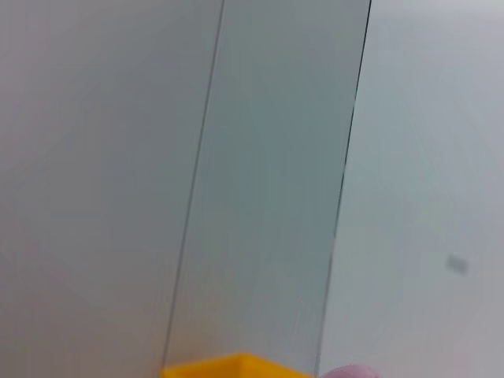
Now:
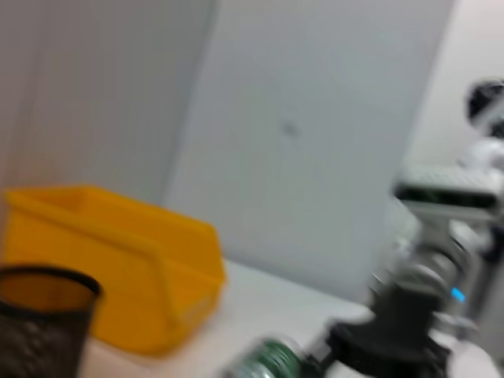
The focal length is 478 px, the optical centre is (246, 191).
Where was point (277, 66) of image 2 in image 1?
[432, 190]
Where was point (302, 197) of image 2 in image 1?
[489, 340]
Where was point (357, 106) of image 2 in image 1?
out of view
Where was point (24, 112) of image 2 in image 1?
[180, 271]
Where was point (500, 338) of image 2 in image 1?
out of view
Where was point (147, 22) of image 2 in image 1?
[291, 165]
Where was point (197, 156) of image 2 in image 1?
[350, 295]
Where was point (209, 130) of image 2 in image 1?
[361, 265]
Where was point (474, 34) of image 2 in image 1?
out of view
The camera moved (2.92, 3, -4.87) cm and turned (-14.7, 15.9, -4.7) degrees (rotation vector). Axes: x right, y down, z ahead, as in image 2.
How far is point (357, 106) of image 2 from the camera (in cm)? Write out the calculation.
Match in image 1: out of view, so can't triangulate
Estimated depth ≈ 81.2 cm
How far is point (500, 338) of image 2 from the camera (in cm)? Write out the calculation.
Match in image 1: out of view, so can't triangulate
Estimated depth ≈ 185.3 cm
